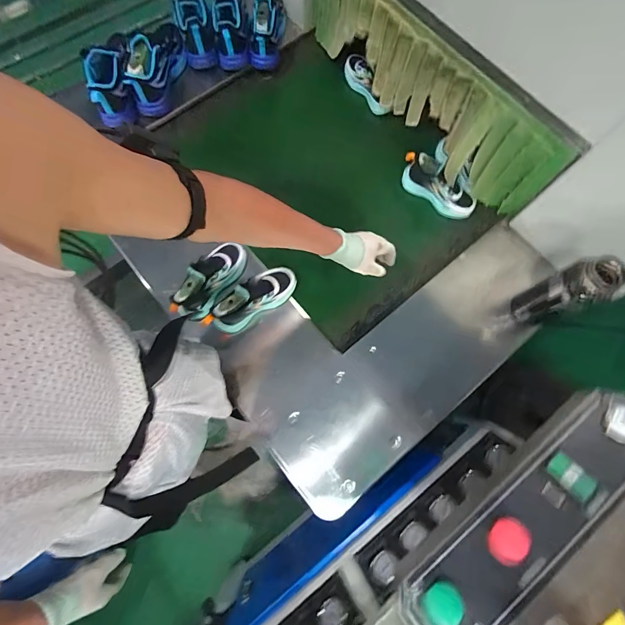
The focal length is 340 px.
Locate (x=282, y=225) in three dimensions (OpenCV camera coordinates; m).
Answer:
(-0.040, -0.119, 0.466)

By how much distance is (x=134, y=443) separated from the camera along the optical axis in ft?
1.363

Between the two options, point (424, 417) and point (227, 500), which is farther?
point (227, 500)

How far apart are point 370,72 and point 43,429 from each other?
3.304 ft

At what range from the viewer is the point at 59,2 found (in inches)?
38.50

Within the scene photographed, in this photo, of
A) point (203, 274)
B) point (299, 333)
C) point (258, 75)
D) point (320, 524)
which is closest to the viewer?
point (203, 274)

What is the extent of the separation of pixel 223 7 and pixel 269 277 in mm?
691

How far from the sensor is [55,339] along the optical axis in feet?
0.786

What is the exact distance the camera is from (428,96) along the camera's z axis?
80.3cm

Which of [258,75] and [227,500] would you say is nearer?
[258,75]

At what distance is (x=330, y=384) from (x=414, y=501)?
1.059ft

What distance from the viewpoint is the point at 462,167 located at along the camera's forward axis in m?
0.822

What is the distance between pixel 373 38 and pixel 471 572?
1.057m

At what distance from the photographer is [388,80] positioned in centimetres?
85.1

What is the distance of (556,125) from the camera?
63.8cm

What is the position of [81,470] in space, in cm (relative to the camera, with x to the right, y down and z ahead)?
(-21.0, 14.4, 31.1)

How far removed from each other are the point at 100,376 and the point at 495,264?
2.675 feet

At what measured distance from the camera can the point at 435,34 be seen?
2.287 feet

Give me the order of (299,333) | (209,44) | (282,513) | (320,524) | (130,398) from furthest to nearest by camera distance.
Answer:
1. (282,513)
2. (320,524)
3. (209,44)
4. (299,333)
5. (130,398)

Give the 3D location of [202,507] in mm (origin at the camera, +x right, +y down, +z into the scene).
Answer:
(-436, 775, 1362)

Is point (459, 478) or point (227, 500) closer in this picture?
point (459, 478)

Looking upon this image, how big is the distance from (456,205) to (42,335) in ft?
2.829

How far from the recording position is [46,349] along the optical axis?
23.2cm
